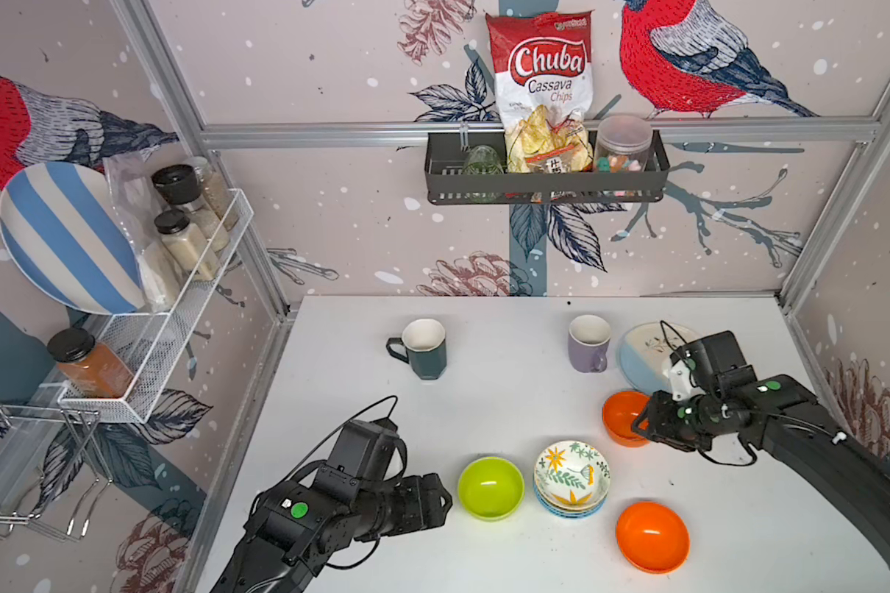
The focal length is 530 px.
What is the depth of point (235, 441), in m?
1.06
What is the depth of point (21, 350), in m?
0.64
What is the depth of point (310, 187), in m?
1.06
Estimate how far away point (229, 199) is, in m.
0.89
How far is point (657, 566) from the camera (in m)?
0.81
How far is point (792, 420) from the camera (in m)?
0.56
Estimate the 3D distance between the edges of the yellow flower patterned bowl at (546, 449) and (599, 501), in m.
0.12
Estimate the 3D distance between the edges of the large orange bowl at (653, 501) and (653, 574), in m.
0.11
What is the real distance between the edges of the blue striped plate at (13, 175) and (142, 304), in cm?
19.5
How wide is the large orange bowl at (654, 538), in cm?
11.5
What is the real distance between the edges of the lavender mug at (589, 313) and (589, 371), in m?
0.12
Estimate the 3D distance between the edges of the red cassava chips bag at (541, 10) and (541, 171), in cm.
23.4
